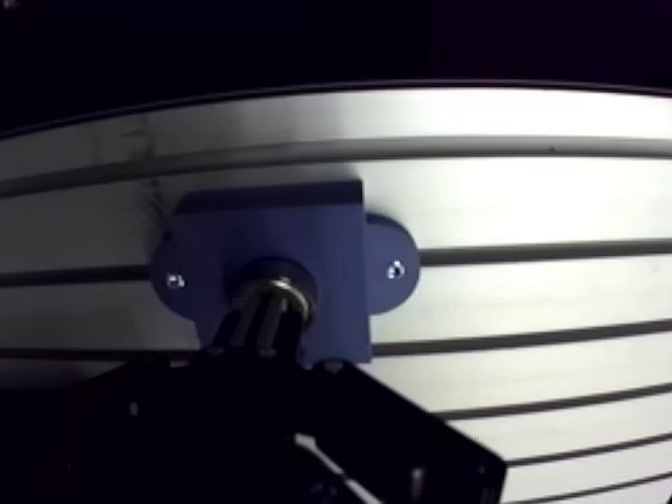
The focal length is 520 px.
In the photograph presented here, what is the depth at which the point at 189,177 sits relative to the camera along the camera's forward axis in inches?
8.21

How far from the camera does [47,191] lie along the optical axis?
212 mm

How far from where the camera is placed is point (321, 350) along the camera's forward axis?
21.6 centimetres

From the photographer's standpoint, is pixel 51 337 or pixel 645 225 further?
pixel 51 337

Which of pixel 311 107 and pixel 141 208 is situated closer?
pixel 311 107

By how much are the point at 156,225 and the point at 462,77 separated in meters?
0.144

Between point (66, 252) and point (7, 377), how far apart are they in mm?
117

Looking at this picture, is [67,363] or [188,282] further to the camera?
[67,363]

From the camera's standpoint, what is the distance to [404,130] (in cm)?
19.7

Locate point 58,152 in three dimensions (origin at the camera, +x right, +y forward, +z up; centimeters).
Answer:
(-12.4, 20.3, 4.5)

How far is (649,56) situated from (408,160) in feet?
0.386

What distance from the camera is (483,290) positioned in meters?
0.230

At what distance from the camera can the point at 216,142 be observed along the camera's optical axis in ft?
0.660

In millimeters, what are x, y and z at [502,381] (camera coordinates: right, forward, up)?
(88, 256, -68)

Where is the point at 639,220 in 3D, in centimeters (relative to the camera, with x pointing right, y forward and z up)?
(14.1, 21.0, 1.6)

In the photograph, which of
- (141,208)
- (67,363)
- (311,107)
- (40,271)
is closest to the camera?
(311,107)

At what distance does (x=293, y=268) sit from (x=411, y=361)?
0.300 feet

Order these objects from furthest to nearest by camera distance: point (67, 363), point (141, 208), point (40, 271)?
point (67, 363)
point (40, 271)
point (141, 208)

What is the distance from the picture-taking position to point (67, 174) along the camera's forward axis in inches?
8.42

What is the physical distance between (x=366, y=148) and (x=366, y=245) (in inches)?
1.58

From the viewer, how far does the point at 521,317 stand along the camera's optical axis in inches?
9.30

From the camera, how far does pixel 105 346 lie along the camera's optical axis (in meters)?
0.252

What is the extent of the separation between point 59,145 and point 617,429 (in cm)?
34.8
